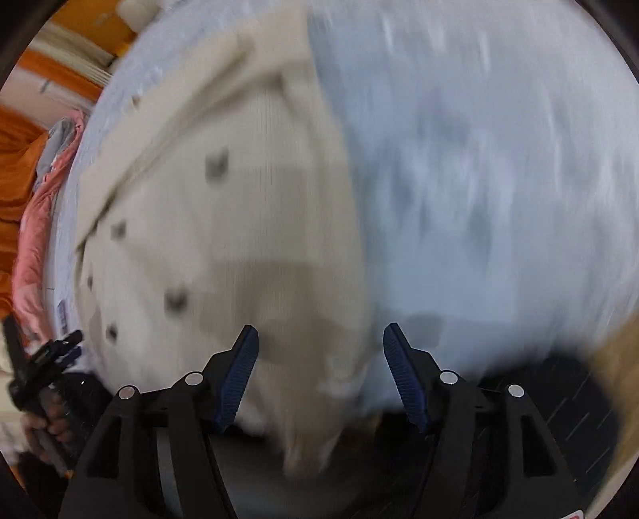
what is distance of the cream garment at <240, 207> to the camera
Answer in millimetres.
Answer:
approx. 174mm
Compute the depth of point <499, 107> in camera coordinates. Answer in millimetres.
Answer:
approx. 126mm
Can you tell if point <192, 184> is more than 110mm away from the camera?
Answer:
yes
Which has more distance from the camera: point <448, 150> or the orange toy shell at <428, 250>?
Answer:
orange toy shell not found
